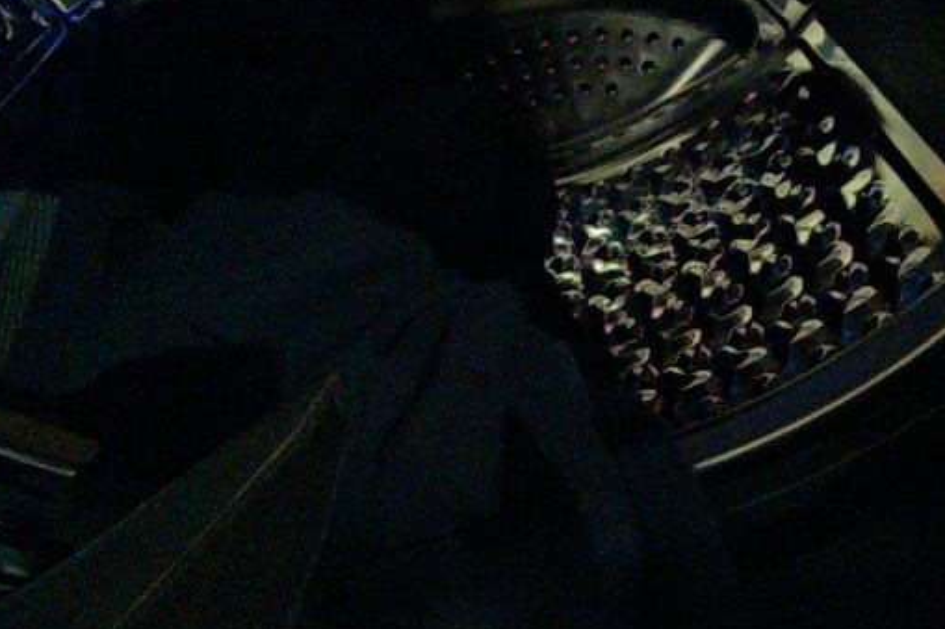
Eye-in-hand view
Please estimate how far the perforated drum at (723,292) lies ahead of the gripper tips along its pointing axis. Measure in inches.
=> 11.0
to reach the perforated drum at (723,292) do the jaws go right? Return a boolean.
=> true
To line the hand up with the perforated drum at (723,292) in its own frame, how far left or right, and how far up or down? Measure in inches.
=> 3.0 to the right; 6.2 down
